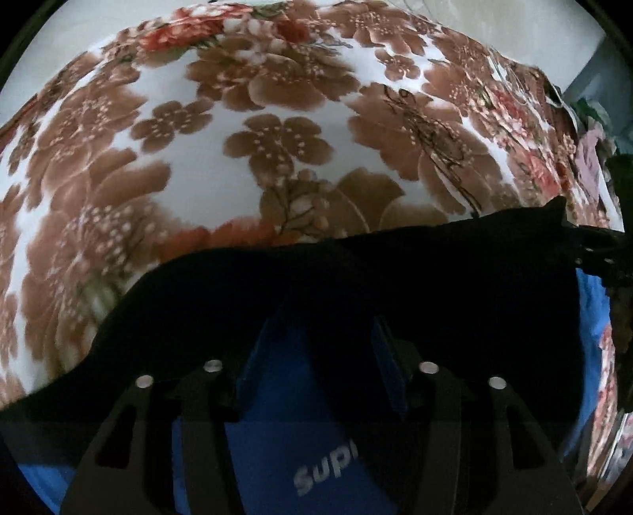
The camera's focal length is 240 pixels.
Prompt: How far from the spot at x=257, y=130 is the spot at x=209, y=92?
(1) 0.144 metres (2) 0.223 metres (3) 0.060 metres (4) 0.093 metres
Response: 4

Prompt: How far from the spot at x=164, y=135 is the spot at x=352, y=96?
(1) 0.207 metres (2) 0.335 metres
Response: 1

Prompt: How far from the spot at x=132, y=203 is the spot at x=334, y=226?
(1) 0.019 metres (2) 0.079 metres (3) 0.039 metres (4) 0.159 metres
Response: 4

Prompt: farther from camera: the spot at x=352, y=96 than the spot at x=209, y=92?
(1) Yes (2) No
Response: 1

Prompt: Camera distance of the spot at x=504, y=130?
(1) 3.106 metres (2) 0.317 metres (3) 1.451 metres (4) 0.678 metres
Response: 2

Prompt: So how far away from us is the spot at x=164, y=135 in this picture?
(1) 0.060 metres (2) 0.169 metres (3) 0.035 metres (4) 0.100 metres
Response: 2

